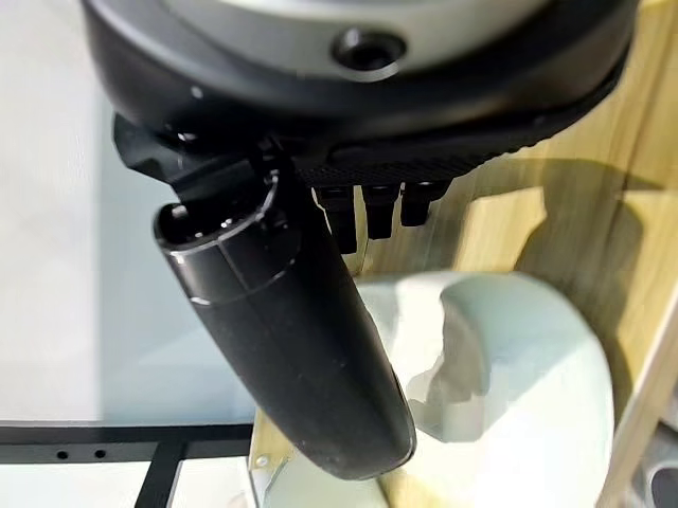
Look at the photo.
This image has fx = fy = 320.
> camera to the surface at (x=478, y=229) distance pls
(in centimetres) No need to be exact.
13 centimetres
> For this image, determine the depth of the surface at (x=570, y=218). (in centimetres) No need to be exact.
10 centimetres
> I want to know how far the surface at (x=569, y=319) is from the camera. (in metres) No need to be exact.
0.09 metres
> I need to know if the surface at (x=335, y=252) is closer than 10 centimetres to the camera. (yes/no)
yes
